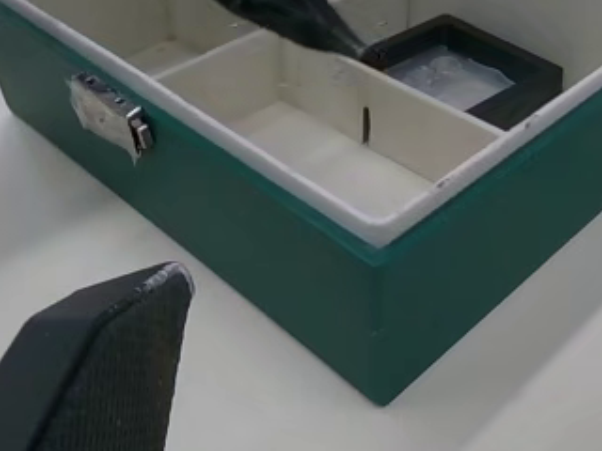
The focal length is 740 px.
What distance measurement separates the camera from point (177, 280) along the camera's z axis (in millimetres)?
94

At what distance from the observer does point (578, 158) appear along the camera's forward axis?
217mm

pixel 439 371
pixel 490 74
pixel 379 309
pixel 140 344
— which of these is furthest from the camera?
pixel 490 74

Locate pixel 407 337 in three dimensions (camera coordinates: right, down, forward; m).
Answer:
(0.028, 0.030, 0.193)

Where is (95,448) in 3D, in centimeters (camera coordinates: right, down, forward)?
(-1.9, 2.1, 7.2)

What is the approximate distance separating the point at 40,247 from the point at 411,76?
0.512 ft

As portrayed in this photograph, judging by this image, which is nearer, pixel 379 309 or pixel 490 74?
pixel 379 309

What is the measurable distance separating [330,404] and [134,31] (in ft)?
0.700

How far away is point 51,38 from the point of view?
10.28 inches

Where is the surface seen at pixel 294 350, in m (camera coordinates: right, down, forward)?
(-0.002, 0.038, 0.221)

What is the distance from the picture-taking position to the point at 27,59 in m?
0.280

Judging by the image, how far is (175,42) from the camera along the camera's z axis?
13.96 inches

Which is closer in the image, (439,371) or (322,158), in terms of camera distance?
(439,371)

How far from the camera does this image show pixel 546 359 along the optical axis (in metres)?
0.210

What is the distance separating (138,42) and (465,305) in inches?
8.39

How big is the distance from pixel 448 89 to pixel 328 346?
0.437 feet

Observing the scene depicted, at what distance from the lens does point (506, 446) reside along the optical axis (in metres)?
0.190

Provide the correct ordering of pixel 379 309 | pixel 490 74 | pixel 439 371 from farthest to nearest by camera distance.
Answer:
pixel 490 74
pixel 439 371
pixel 379 309

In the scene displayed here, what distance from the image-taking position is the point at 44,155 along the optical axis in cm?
30.7

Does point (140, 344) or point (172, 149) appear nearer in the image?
point (140, 344)

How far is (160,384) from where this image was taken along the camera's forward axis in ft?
0.297

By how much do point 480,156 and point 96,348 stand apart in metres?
0.134

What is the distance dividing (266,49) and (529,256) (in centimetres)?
13.4
